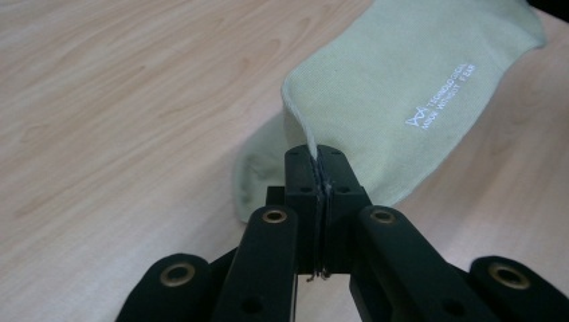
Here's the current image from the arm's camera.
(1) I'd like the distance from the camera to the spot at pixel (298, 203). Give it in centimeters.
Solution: 8.0cm
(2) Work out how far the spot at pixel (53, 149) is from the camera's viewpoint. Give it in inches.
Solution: 8.9in
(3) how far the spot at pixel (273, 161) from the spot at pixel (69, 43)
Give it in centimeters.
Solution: 24.3cm
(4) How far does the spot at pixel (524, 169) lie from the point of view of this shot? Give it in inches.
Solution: 9.4in
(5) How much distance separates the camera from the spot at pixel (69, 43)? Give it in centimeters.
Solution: 28.5cm
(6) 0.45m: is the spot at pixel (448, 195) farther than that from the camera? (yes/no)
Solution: No
